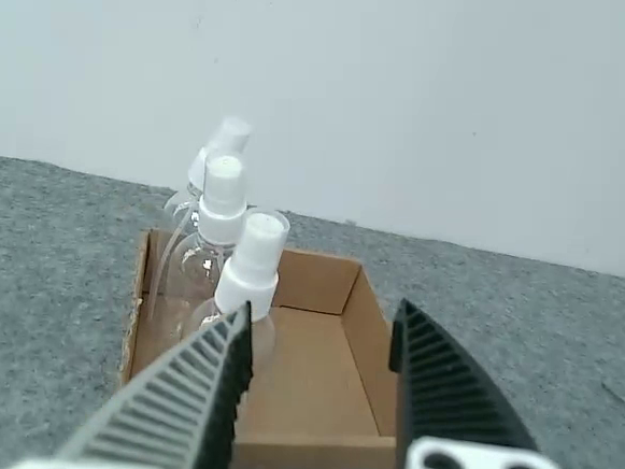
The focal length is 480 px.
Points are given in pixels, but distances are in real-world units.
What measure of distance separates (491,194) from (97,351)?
0.44 metres

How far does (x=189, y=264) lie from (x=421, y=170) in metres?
0.33

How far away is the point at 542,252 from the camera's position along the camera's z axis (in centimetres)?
60.8

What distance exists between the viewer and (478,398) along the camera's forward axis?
0.09 m

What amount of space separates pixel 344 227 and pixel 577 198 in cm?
27.7

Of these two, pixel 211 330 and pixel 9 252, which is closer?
pixel 211 330

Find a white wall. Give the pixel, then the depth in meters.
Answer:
[395, 85], 0.465 meters

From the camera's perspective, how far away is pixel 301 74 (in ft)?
1.47

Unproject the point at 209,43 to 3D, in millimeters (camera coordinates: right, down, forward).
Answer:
(-90, -166, 424)

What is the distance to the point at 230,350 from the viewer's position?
0.11m

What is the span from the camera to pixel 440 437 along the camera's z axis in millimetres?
77

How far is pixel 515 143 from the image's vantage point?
1.698 ft

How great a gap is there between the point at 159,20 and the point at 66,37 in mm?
80

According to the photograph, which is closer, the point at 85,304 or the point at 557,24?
the point at 85,304

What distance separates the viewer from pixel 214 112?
18.11 inches

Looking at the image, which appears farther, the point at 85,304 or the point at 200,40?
the point at 200,40

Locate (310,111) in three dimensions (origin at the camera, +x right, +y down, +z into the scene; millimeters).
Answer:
(-2, -119, 470)

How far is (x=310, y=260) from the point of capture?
1.175ft
